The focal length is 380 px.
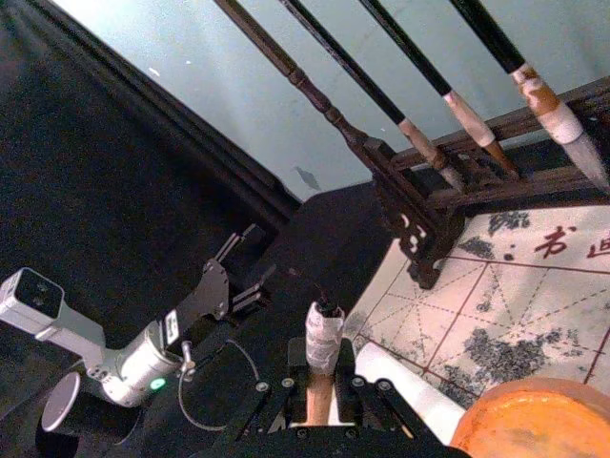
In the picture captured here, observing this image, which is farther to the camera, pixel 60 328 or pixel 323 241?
pixel 323 241

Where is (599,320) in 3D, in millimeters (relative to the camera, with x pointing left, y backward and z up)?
(-161, -202, -49)

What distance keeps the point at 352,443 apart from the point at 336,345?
4.5 centimetres

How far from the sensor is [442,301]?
307 mm

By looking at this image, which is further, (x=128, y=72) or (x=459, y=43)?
(x=128, y=72)

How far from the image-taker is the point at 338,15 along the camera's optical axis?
0.378m

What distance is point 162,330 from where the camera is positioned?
38.8cm

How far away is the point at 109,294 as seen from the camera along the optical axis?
815 mm

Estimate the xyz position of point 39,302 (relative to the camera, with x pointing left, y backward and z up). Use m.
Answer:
(0.214, -0.302, -0.060)

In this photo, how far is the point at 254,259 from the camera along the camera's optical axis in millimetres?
894

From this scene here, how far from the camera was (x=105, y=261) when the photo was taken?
0.817 metres

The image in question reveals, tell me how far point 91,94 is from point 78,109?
4.4 cm

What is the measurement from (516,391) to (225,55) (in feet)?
1.929

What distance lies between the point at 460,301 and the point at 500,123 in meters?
0.145

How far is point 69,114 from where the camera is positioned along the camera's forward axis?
0.820 meters

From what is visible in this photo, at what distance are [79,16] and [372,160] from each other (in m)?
0.849

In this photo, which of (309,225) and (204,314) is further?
(309,225)

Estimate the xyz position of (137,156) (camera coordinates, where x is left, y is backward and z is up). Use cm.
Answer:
(37.8, -85.4, 16.5)

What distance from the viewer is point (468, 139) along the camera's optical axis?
22.4 centimetres

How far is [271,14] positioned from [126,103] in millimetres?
550

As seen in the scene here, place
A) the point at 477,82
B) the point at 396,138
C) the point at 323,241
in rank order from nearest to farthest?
1. the point at 477,82
2. the point at 396,138
3. the point at 323,241

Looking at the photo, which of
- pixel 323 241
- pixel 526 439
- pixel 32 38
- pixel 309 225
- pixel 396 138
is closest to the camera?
pixel 526 439

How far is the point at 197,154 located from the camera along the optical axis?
0.880 meters
